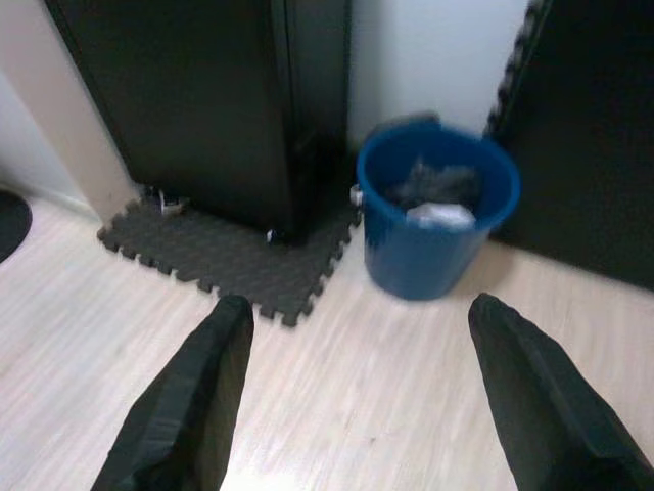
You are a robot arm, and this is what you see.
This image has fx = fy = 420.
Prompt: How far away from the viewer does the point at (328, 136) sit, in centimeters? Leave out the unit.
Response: 96.0

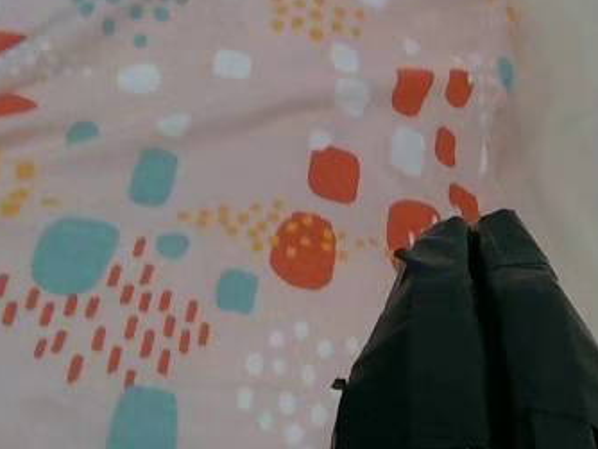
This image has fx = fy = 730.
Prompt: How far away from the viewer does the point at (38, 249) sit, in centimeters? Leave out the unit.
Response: 27.5

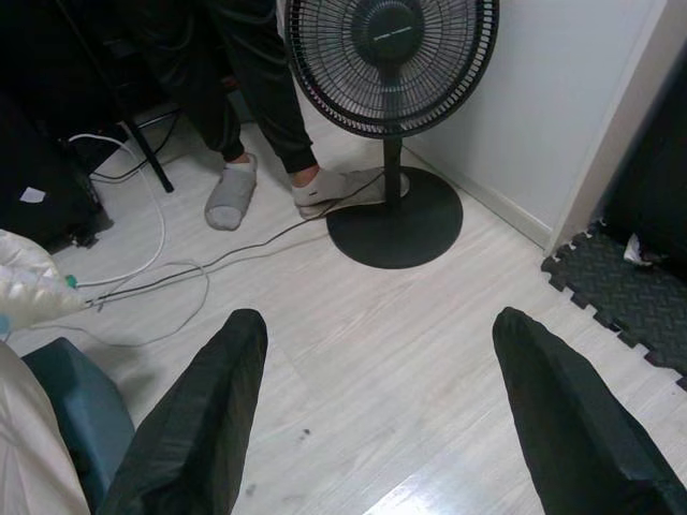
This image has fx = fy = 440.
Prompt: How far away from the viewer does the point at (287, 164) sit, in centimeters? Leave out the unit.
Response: 101.1

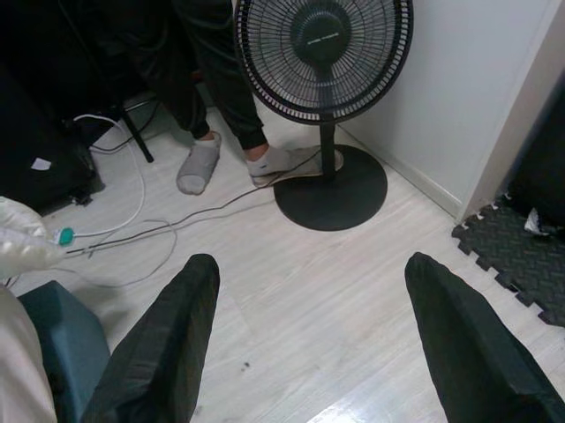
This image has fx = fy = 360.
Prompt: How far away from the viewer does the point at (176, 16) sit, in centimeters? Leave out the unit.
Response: 85.8

